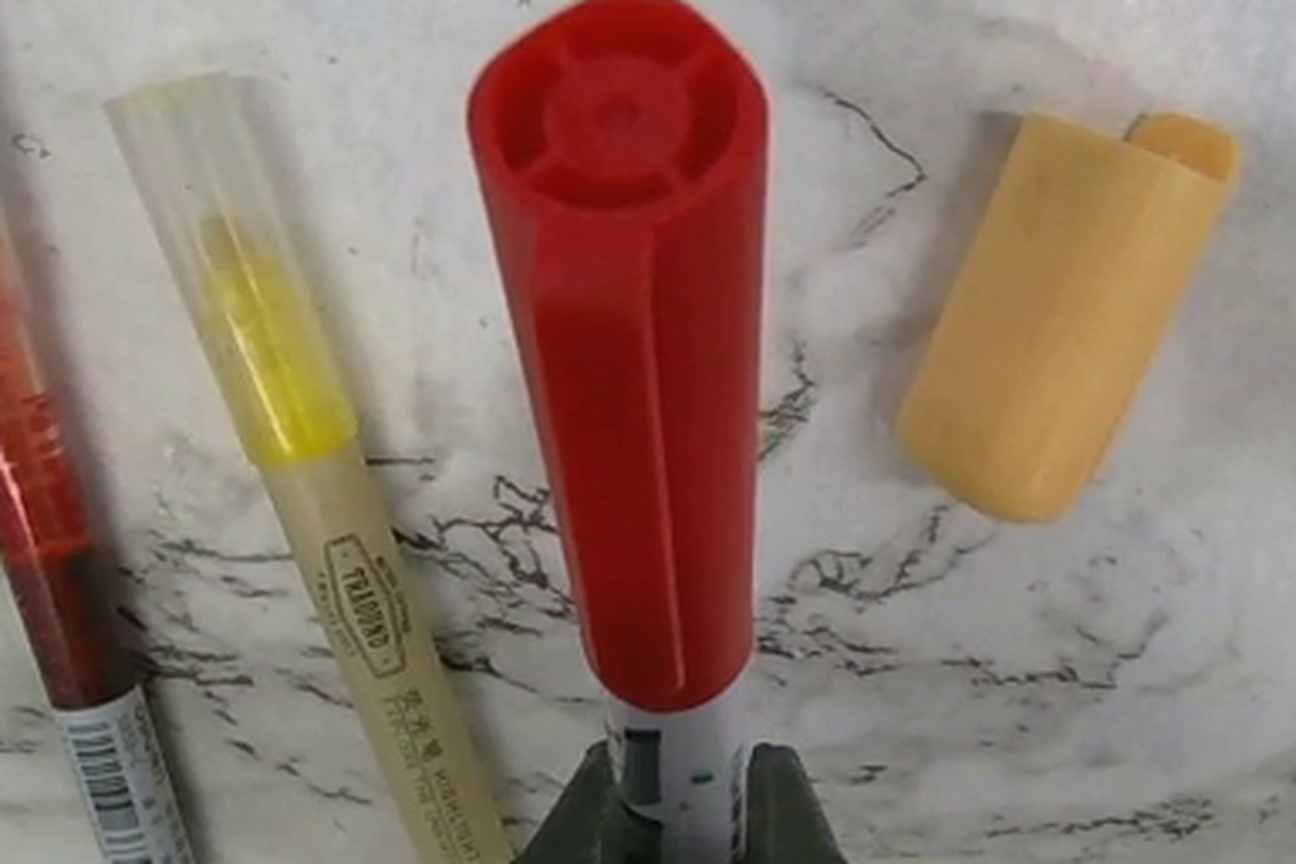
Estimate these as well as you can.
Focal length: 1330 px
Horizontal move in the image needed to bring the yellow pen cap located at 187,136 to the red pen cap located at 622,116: right.
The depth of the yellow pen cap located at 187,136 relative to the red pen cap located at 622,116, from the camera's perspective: farther.
